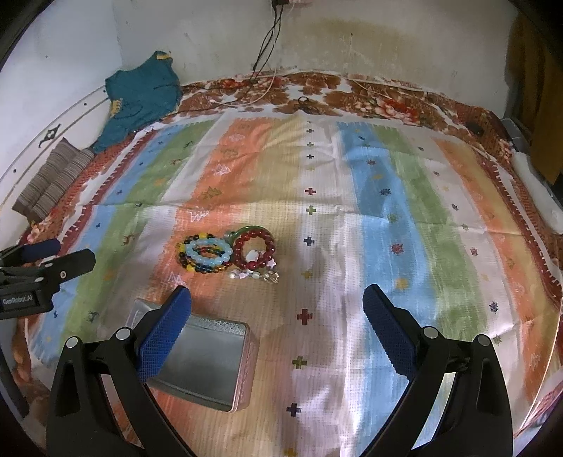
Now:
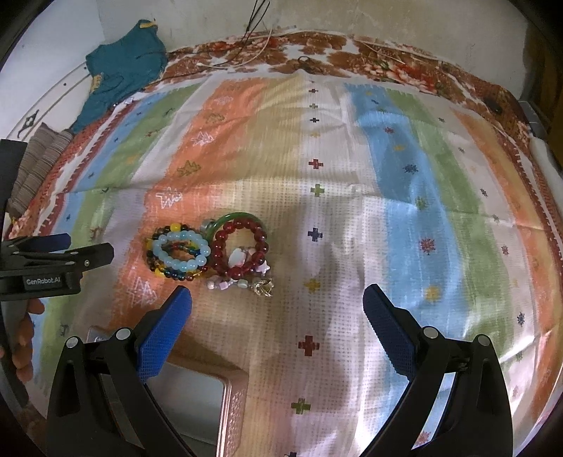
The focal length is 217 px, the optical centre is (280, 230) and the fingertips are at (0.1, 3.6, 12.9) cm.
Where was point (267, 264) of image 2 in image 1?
[274, 261]
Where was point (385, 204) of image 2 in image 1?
[362, 219]
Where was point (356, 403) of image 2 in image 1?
[343, 361]
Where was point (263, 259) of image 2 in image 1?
[271, 257]
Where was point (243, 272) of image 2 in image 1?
[257, 265]
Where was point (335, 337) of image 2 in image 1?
[324, 309]
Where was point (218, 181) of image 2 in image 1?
[237, 203]
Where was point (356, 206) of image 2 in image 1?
[339, 220]
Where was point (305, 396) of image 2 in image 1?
[303, 354]
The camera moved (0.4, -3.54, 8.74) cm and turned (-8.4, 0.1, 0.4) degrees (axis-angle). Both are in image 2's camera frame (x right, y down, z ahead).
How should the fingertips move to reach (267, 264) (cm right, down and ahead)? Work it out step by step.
Same point in image 1: (274, 261)
Lens distortion: small
With the camera's turn undone = (274, 261) rotated by (8.4, -0.1, -0.4) degrees = (274, 229)
Disparity in y = 229 - 264 = -35 px
Pixels from centre = 229 - 230 = -1 px
Depth = (focal length × move down - pixels from centre × move ahead) / disparity = (217 × (-3.54) - (-1) × 8.74) / (-35) = (-768.18 - (-8.74)) / (-35) = -759.44 / (-35) = 21.7 cm
Right of the camera = (x - centre x) × depth / focal length = (267 - 280) × 21.7 / 217 = -1.3 cm
Down from the camera = (y - centre y) × depth / focal length = (264 - 230) × 21.7 / 217 = 3.4 cm
Offset = (right, down, depth) - fingertips = (-1.3, 3.4, 21.7) - (0.1, 3.6, 12.9) = (-1.4, -0.2, 8.8) cm
Between the fingers? no
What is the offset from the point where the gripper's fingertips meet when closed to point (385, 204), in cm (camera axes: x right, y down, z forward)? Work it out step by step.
Same point in image 1: (362, 219)
Lens distortion: too large to triangulate
Depth ≈ 23.8 cm
Right of the camera ≈ 12.6 cm
Down from the camera ≈ -3.1 cm
Offset = (right, down, depth) - fingertips = (12.6, -3.1, 23.8) - (0.1, 3.6, 12.9) = (12.5, -6.7, 10.9) cm
Between the fingers? no
